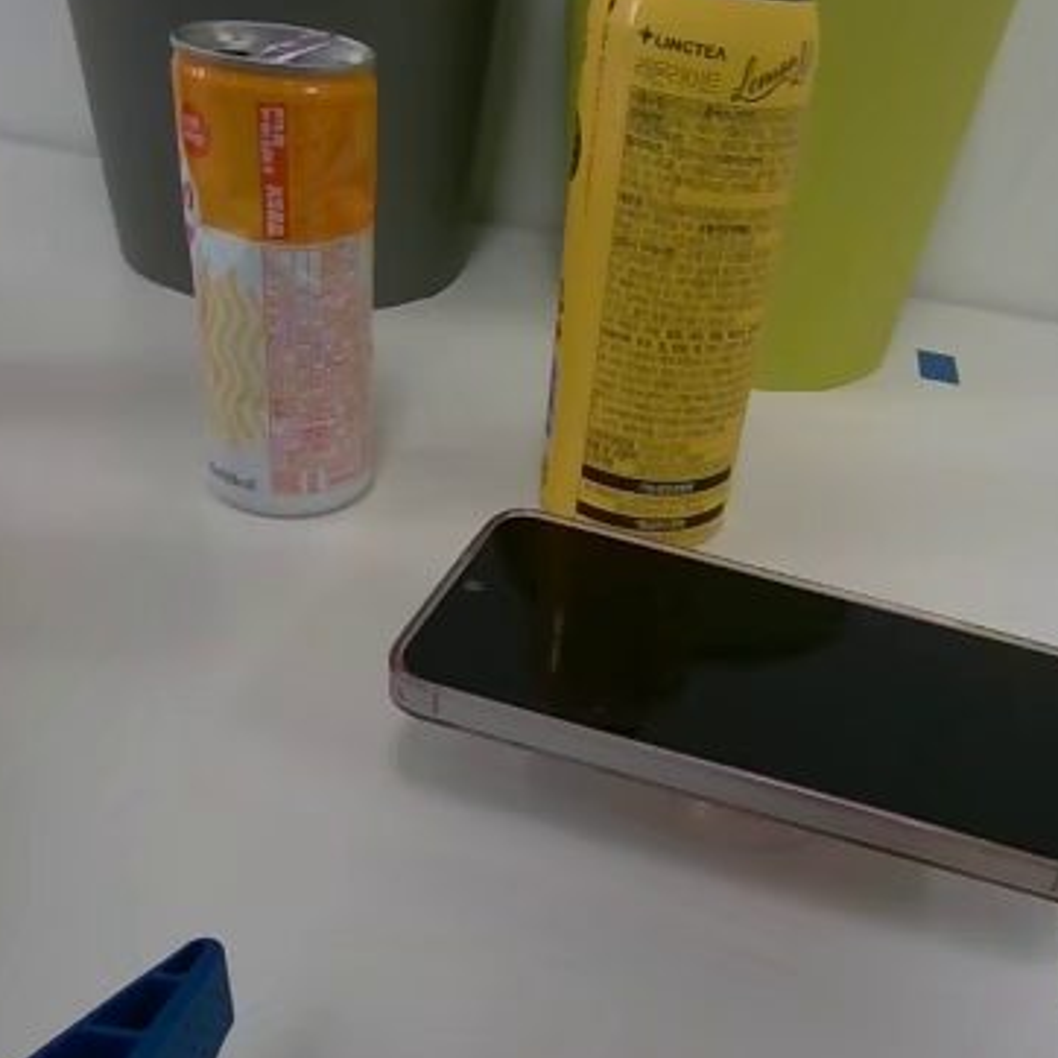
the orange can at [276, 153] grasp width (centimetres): 5
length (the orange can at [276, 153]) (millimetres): 138
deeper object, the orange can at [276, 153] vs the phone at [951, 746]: orange can
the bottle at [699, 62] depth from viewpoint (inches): 11
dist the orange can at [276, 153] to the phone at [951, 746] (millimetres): 225
